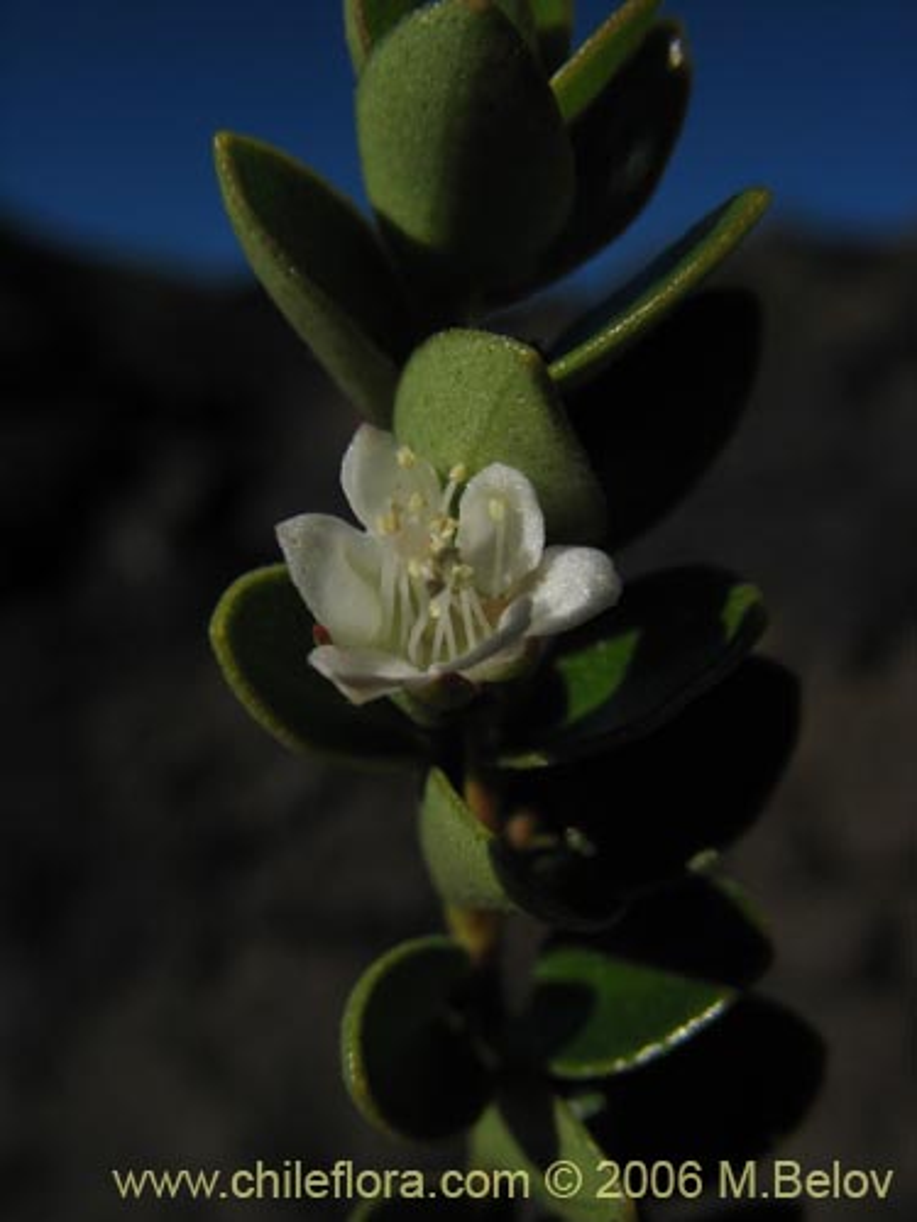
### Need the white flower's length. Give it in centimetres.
roughly 1.1 cm

